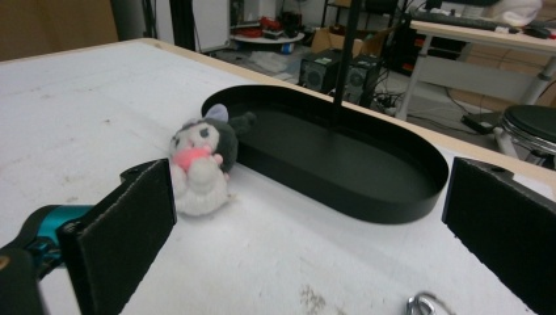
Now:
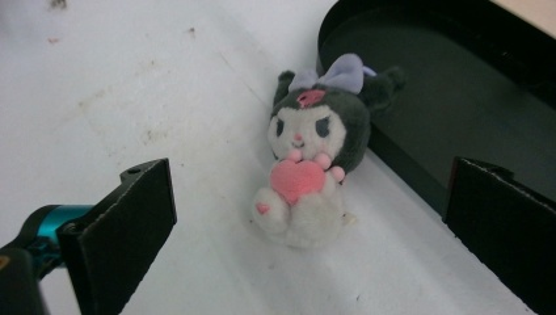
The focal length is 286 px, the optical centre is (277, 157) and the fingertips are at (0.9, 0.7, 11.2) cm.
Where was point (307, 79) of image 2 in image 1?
[193, 120]
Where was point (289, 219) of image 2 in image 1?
[187, 180]
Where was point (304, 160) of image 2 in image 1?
[194, 149]
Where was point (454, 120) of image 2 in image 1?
[294, 145]
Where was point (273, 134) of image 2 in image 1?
[173, 148]
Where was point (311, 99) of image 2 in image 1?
[196, 124]
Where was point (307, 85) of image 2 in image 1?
[193, 122]
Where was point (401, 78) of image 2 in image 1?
[252, 116]
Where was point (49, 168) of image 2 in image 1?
out of view
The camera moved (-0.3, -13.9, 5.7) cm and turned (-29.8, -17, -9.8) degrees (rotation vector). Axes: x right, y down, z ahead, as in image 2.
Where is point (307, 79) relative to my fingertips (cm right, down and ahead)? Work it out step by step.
In image 1: (193, 120)
Lens distortion: small
Corrected for the turn = (193, 120) rotated by (29.8, 17, 9.8) degrees = (296, -64)
Disparity in y = -64 - 79 = -143 px
Pixels from centre = -64 - 157 = -221 px
Depth = (focal length * move down - pixels from centre * move ahead) / disparity = (286 * (-13.9) - (-221) * 5.7) / (-143) = (-3975.4 - (-1259.7)) / (-143) = -2715.7 / (-143) = 19.0 cm
Right of the camera = (x - centre x) * depth / focal length = (307 - 277) * 19.0 / 286 = 2.0 cm
Down from the camera = (y - centre y) * depth / focal length = (79 - 157) * 19.0 / 286 = -5.2 cm
From the fingertips = (right, down, depth) - fingertips = (2.0, -5.2, 19.0) - (0.9, 0.7, 11.2) = (1.1, -5.9, 7.8) cm
If I closed now, would that point be between the fingertips? no
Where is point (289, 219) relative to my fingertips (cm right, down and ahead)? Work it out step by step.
In image 1: (187, 180)
Lens distortion: small
Corrected for the turn = (187, 180) rotated by (29.8, 17, 9.8) degrees = (282, 15)
Disparity in y = 15 - 219 = -204 px
Pixels from centre = 15 - 157 = -142 px
Depth = (focal length * move down - pixels from centre * move ahead) / disparity = (286 * (-13.9) - (-142) * 5.7) / (-204) = (-3975.4 - (-809.4)) / (-204) = -3166 / (-204) = 15.5 cm
Right of the camera = (x - centre x) * depth / focal length = (289 - 277) * 15.5 / 286 = 0.7 cm
Down from the camera = (y - centre y) * depth / focal length = (219 - 157) * 15.5 / 286 = 3.4 cm
From the fingertips = (right, down, depth) - fingertips = (0.7, 3.4, 15.5) - (0.9, 0.7, 11.2) = (-0.2, 2.7, 4.3) cm
If I closed now, would that point be between the fingertips? no
